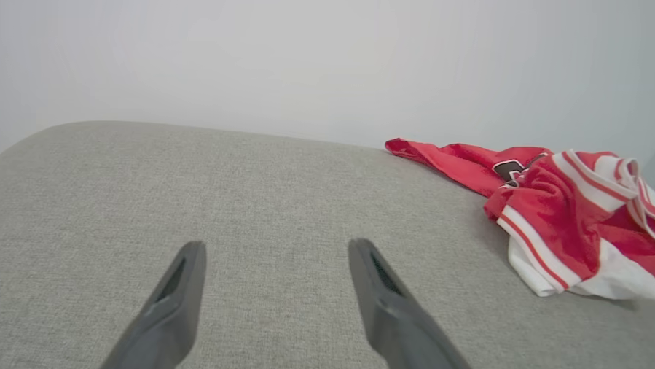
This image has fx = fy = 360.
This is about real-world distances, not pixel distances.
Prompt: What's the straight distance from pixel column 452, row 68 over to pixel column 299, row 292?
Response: Roughly 49.8 cm.

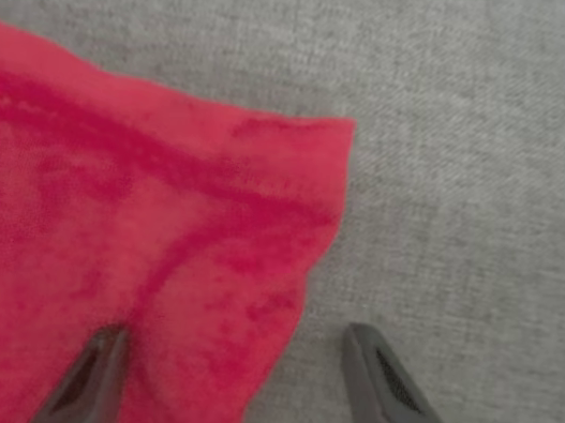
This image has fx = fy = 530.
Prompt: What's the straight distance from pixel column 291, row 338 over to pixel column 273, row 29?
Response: Roughly 7.3 cm.

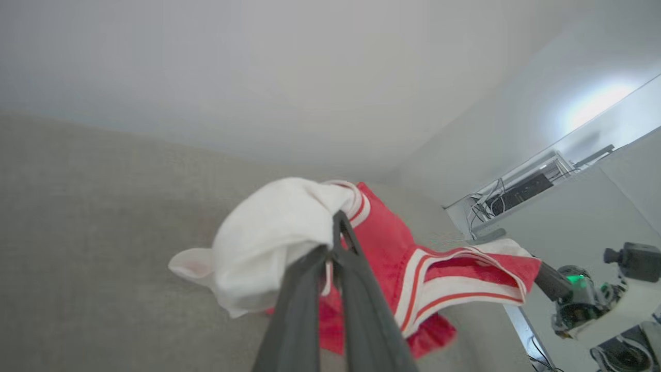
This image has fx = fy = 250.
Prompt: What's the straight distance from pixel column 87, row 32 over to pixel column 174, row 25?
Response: Roughly 8.7 cm.

